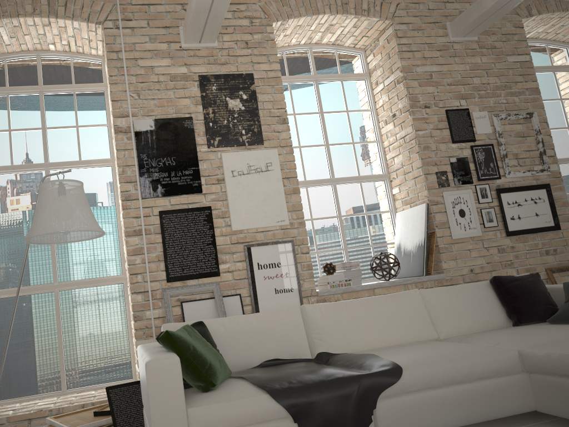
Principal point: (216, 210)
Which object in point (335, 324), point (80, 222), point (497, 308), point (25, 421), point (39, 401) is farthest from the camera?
point (39, 401)

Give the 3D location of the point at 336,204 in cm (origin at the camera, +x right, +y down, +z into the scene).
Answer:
(141, -7, 581)

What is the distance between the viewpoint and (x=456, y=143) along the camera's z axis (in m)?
5.49

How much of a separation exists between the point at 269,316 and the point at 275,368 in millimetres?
485

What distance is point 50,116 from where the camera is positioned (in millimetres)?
5380

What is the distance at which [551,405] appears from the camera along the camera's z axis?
265 cm

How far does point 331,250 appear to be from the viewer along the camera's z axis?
5709 mm

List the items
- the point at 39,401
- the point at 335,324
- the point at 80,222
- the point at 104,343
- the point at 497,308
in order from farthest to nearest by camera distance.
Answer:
the point at 104,343, the point at 39,401, the point at 497,308, the point at 335,324, the point at 80,222

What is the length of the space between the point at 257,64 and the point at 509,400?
3.76 meters

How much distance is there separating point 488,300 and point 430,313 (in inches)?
18.4

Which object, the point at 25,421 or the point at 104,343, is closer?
the point at 25,421

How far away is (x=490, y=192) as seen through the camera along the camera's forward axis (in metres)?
5.45

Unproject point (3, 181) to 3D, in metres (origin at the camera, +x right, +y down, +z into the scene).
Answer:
(-2.21, -0.31, 5.16)

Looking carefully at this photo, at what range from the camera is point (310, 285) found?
4.86m

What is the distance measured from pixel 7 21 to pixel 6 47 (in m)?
0.49

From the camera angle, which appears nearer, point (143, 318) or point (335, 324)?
point (335, 324)

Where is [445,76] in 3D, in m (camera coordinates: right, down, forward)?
(2.61, -1.53, 5.64)

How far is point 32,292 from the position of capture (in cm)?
499

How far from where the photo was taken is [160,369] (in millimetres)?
2422

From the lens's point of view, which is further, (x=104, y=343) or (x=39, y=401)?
(x=104, y=343)

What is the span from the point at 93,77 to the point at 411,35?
3639mm

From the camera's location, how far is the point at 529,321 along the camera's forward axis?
11.6 feet

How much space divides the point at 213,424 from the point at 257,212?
2692mm
